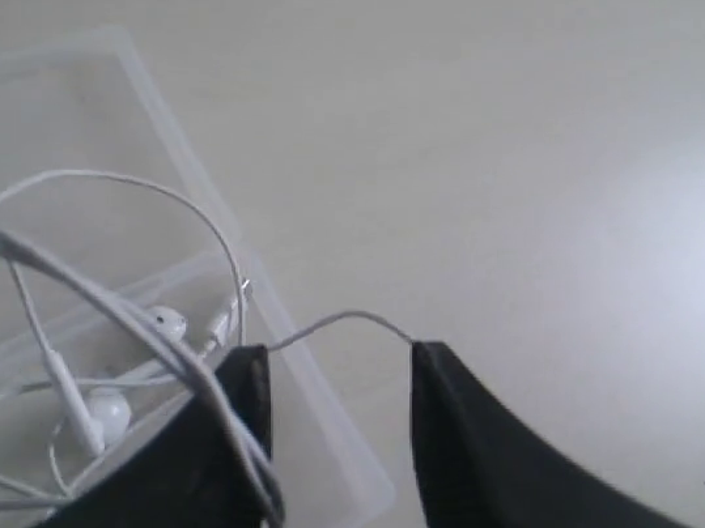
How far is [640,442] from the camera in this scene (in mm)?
267

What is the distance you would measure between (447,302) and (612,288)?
85 mm

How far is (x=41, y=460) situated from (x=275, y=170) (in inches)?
4.90

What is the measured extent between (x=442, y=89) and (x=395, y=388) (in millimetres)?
142

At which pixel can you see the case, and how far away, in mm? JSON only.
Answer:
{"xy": [140, 77], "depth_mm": 237}

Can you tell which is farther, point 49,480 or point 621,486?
point 621,486

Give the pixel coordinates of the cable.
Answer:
(109, 175)

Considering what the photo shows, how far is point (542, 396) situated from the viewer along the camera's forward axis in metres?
0.257

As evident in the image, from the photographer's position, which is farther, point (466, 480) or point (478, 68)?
point (478, 68)

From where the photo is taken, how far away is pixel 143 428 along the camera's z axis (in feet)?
0.582

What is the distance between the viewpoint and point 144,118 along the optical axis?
232 millimetres

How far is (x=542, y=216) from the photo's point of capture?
0.953 feet

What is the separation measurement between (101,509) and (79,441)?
13.2 centimetres

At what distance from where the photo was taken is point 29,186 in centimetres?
20.8

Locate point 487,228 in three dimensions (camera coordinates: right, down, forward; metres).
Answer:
(0.057, -0.015, 0.276)

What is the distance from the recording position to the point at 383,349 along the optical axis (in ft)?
0.782

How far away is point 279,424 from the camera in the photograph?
0.214m

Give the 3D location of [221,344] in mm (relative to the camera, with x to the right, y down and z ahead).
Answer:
(-43, 27, 215)

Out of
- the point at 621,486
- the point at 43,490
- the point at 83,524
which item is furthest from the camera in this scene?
the point at 621,486
